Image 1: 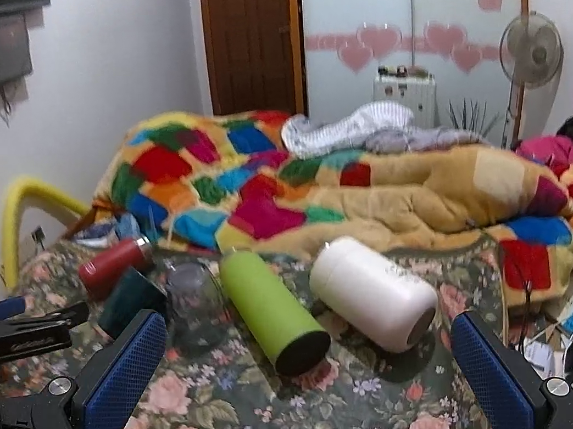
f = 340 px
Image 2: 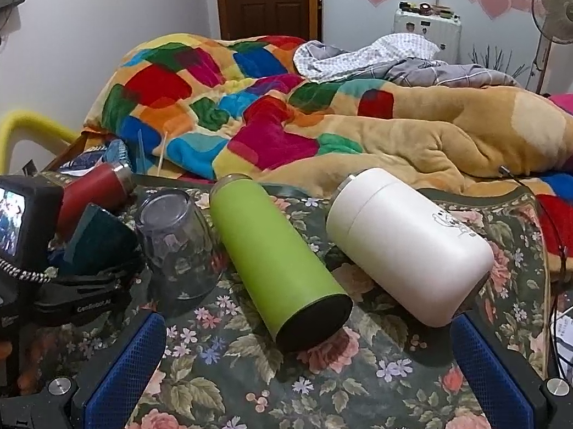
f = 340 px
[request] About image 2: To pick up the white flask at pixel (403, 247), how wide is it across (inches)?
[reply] 3.0 inches
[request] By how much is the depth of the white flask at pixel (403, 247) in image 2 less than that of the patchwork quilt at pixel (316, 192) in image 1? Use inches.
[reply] 22.6 inches
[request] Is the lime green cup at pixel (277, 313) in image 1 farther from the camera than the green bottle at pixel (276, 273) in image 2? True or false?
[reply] true
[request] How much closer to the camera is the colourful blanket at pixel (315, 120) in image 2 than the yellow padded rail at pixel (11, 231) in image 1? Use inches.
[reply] 11.1 inches
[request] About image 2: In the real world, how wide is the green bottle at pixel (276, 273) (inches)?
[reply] 2.3 inches
